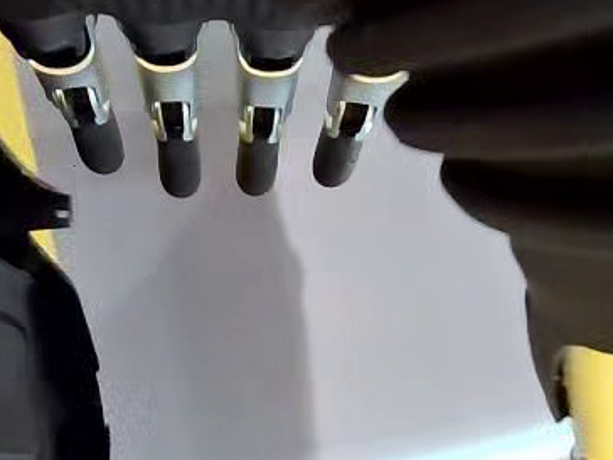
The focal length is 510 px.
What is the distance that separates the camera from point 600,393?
136mm

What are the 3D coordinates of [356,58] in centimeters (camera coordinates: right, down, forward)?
(0.7, -2.6, 8.1)

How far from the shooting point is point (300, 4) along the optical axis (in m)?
0.08

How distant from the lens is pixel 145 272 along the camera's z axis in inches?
27.90

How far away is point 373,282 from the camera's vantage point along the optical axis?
0.79m

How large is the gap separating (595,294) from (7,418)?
20.5 centimetres

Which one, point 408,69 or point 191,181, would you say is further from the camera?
point 191,181

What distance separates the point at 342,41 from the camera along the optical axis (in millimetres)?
81

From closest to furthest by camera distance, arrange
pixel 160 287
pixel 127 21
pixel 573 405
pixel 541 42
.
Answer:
1. pixel 541 42
2. pixel 127 21
3. pixel 573 405
4. pixel 160 287

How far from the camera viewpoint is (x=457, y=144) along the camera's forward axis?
0.280ft

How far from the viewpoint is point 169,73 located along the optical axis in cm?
12.6

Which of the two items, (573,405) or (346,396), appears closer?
(573,405)

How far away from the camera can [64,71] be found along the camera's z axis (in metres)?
0.14

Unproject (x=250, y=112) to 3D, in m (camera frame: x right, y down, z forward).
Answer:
(-0.019, -0.038, 0.169)

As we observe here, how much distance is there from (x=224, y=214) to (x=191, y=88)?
609mm

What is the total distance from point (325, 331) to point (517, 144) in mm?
707

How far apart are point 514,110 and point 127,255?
0.69 metres

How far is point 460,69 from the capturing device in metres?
0.08

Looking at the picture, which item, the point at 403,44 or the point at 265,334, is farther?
the point at 265,334

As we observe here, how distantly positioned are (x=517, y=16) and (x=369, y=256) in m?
0.74

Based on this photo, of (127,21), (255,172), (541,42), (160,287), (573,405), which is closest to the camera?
(541,42)

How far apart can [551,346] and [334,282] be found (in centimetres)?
63.8

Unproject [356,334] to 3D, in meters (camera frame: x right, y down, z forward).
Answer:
(0.074, 0.162, 0.773)
